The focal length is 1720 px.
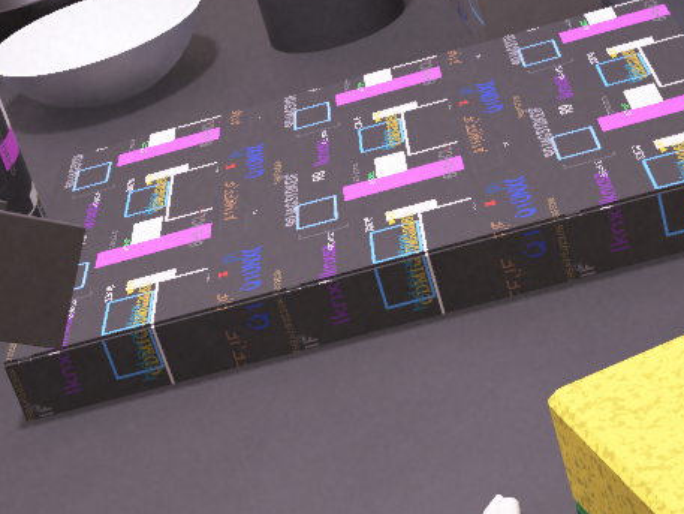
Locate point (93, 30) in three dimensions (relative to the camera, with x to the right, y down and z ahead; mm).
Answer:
(-112, -102, 775)

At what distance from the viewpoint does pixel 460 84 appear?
22.92 inches

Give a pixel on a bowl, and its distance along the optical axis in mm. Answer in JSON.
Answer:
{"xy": [98, 38], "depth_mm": 774}

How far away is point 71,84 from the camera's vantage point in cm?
70.0

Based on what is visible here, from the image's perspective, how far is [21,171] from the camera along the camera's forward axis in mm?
586

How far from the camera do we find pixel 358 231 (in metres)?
0.50

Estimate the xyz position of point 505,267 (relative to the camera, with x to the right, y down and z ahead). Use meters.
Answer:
(0.045, 0.003, 0.482)

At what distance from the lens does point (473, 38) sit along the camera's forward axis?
0.68 metres

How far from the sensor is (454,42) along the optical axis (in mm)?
678

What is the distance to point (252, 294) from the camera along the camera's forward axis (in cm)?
48.6

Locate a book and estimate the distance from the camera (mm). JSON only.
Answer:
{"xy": [392, 203], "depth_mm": 514}

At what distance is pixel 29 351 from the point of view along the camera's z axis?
0.49 m
